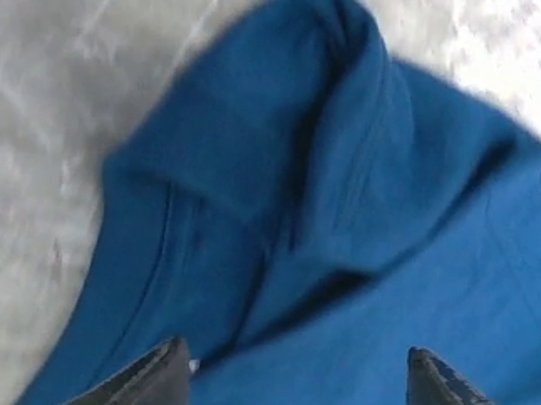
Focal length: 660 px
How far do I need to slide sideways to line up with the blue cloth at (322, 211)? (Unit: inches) 0.2 inches right
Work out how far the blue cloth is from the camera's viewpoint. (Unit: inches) ~7.2 inches
